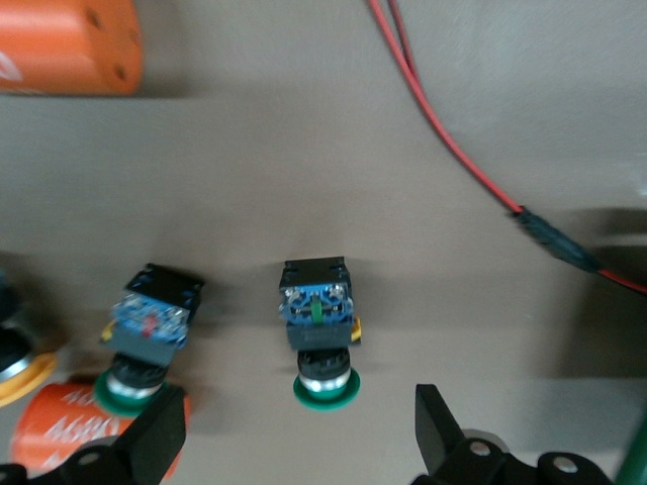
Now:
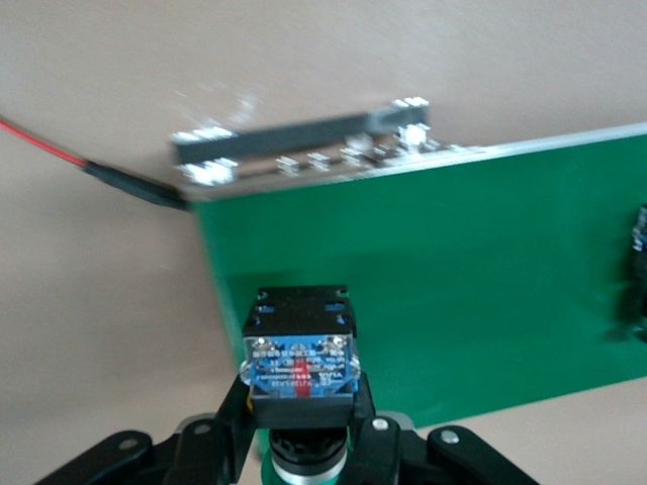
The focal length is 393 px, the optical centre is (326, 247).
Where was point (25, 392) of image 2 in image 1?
hidden
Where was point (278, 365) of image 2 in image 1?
moved
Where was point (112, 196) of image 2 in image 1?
[519, 243]
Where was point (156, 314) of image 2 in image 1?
[495, 358]
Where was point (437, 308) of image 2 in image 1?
out of view
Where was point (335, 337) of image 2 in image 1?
moved
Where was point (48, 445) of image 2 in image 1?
[337, 449]
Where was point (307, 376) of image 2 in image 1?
moved
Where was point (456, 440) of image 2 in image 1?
on the gripper
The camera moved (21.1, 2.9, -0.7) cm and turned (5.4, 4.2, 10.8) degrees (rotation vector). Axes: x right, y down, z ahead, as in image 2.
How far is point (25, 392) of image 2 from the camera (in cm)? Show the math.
Match in image 1: hidden, so can't triangulate
Depth ~ 25.5 cm
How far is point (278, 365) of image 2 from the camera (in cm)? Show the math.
Match in image 1: it moved, so can't triangulate
Depth ~ 11.8 cm
